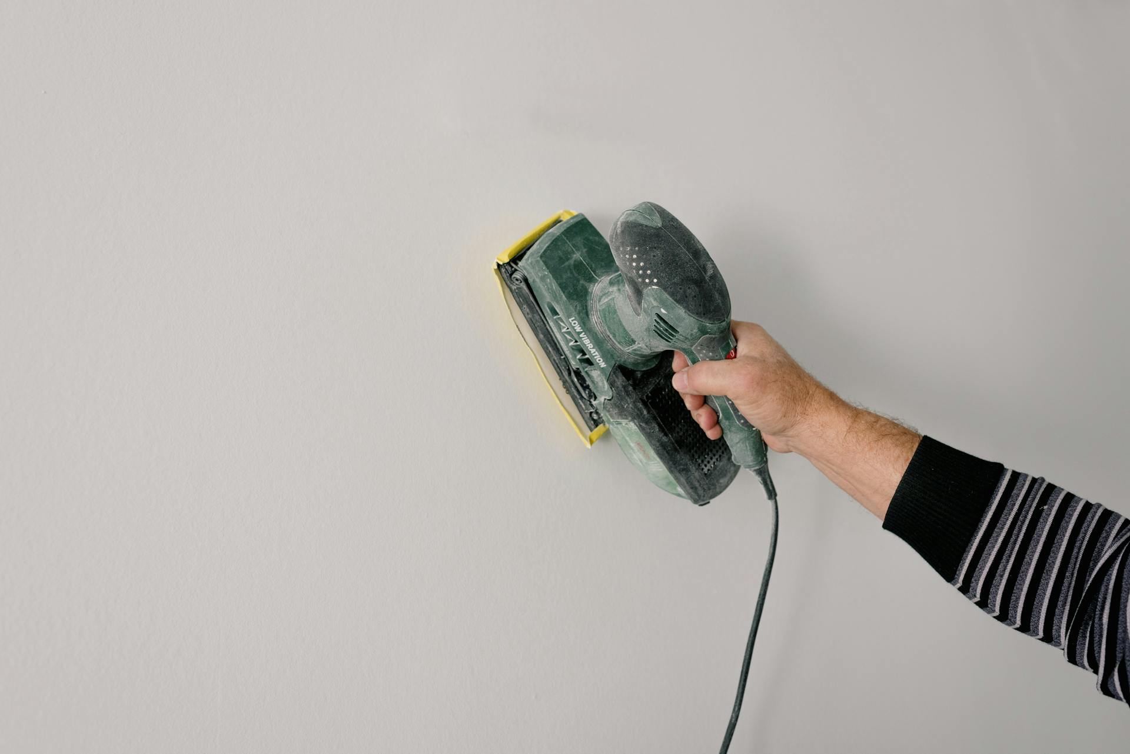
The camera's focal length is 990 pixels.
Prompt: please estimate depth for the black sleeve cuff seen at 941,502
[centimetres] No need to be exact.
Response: approx. 73 cm

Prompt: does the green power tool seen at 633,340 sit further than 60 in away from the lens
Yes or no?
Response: no

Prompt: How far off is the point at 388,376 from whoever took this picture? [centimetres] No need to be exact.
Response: approx. 75 cm

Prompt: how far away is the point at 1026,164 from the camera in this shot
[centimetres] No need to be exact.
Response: approx. 115 cm

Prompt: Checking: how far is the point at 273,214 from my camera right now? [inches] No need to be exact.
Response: approx. 28 in

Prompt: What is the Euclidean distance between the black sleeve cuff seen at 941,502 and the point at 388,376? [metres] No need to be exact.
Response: approx. 0.43 m

